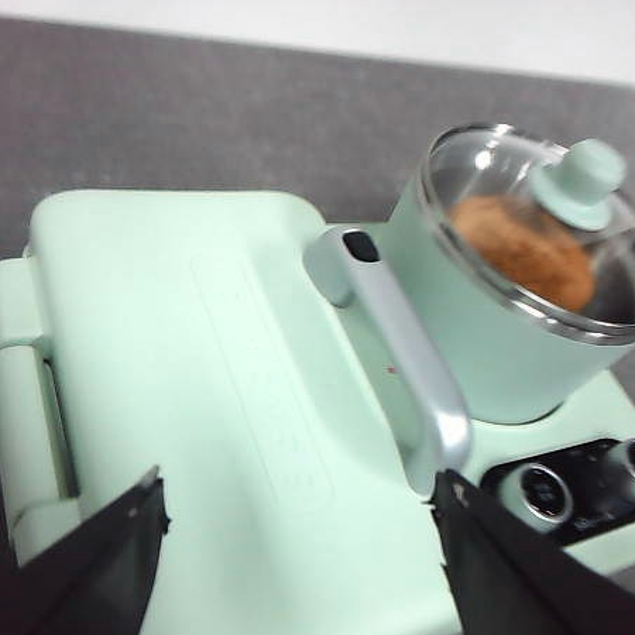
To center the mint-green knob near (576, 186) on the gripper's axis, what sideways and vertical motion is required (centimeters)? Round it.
14 cm right and 3 cm up.

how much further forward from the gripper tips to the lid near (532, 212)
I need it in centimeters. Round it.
24 cm.

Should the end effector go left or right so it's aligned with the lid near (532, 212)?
Right.

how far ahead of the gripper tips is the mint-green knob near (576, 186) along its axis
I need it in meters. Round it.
0.23 m.

